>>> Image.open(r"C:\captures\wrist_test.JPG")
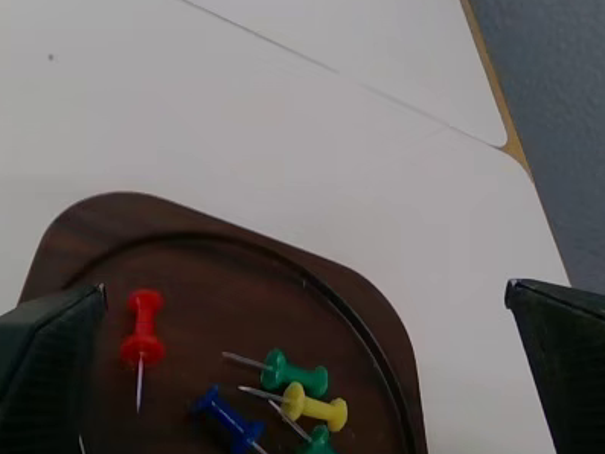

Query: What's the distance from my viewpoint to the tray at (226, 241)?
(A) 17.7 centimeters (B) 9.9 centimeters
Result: (A)
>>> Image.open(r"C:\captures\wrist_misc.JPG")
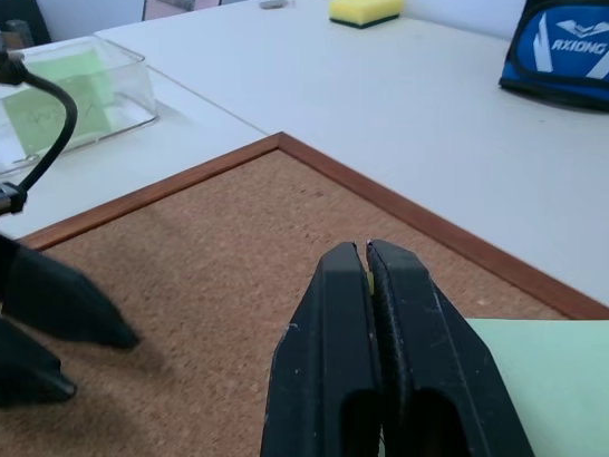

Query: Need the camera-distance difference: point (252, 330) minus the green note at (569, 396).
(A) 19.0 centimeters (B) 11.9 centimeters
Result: (B)
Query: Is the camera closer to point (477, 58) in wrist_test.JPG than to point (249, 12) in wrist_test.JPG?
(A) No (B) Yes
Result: (A)
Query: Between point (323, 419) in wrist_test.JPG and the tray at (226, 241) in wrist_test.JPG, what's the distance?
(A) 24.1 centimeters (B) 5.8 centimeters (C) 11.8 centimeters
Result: (B)
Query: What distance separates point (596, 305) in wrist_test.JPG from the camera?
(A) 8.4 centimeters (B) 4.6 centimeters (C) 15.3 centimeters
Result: (A)
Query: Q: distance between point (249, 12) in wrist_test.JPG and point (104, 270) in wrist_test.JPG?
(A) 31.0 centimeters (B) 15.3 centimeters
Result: (B)
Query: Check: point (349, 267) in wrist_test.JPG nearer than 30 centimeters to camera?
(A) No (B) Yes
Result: (B)
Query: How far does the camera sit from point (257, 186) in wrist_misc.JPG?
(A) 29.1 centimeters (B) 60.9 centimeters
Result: (A)
